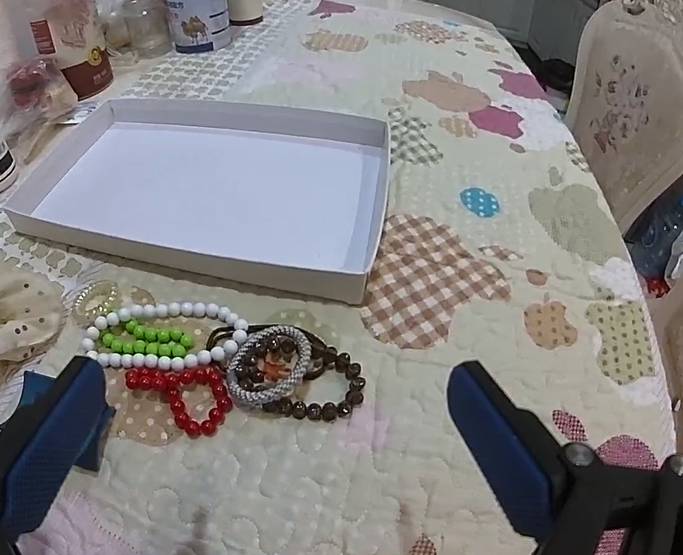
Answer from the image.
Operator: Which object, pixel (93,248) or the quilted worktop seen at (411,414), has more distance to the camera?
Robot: pixel (93,248)
